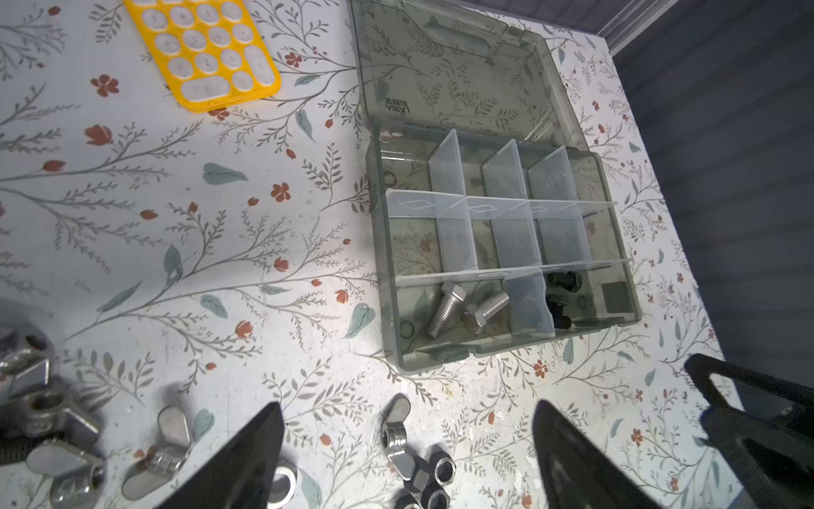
Q: The gripper tips — how far from the yellow calculator at (207, 53), in centimeters? Leave out the unit.
A: 30.3
Q: The gripper tips — how far from the winged nut at (399, 440), in centimeters? Leave out the unit.
A: 15.9
